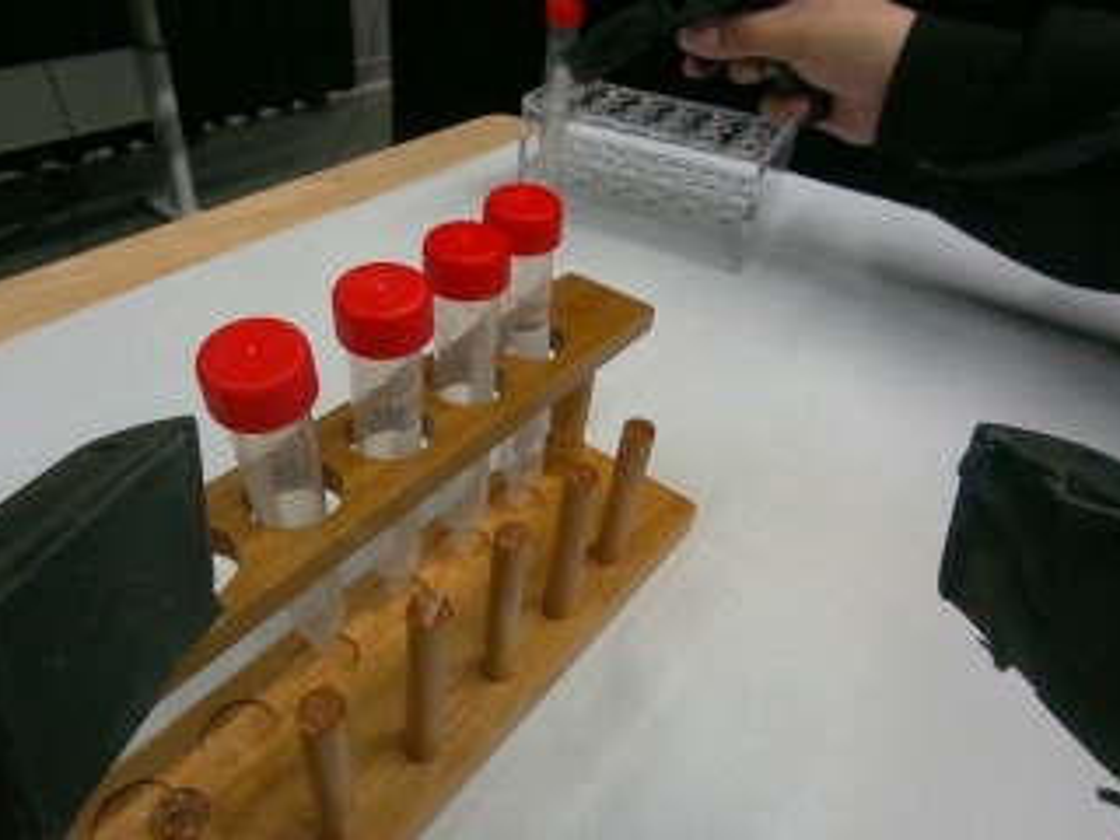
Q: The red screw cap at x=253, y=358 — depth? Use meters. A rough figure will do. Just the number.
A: 0.14
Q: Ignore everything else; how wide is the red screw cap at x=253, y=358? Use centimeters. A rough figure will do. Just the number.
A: 2
